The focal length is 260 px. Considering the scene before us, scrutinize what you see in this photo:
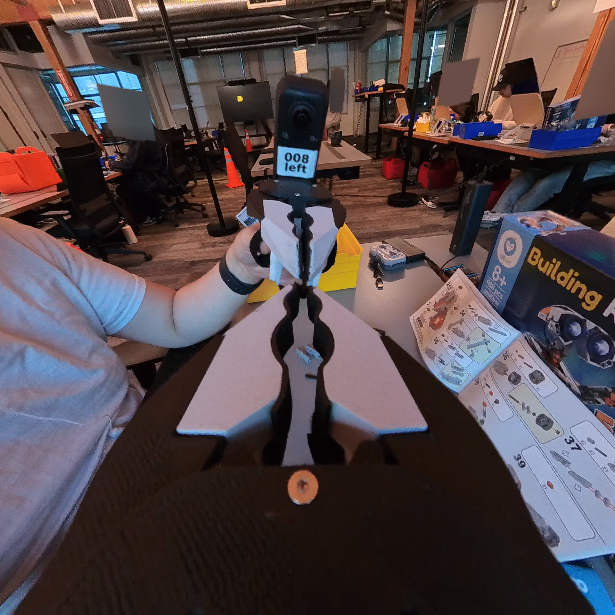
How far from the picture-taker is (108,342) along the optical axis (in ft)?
3.000

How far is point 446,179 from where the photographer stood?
3.487 metres

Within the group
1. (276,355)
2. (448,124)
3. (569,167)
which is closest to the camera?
(276,355)

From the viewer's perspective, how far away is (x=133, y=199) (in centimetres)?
316.2

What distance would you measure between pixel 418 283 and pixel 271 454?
489mm

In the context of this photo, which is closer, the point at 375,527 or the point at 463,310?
the point at 375,527

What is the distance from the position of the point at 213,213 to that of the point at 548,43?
6270mm

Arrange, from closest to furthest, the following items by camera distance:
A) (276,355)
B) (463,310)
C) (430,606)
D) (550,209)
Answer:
(430,606) < (276,355) < (463,310) < (550,209)

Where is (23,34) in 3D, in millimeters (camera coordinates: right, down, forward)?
(-5400, -5187, 4907)

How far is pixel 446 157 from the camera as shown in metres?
3.635

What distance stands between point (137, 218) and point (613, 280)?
13.533 ft

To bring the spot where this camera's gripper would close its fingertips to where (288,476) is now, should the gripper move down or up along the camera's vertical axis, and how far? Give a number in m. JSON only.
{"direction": "down", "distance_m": 0.047}

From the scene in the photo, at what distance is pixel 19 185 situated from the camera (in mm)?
2203

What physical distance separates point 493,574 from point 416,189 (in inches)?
169.76

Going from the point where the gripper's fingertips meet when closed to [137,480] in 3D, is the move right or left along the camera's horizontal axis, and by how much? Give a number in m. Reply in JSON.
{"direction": "left", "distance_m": 0.035}

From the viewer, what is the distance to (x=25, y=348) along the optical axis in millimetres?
272

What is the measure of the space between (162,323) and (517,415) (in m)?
0.498

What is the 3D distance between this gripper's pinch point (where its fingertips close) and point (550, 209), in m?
2.799

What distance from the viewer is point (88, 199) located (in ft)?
6.842

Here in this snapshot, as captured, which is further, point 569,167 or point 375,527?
point 569,167

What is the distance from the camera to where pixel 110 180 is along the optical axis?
266.4 cm

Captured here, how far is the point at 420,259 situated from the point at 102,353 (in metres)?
0.707

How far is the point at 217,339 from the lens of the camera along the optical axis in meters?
0.094

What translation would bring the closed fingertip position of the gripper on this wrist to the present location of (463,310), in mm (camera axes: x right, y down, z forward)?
(233, 17, 230)

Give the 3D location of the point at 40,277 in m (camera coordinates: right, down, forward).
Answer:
(-0.317, -0.036, 0.307)

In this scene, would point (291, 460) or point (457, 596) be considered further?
point (291, 460)

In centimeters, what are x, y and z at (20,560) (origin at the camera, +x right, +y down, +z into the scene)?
(-27.0, 23.8, 24.3)
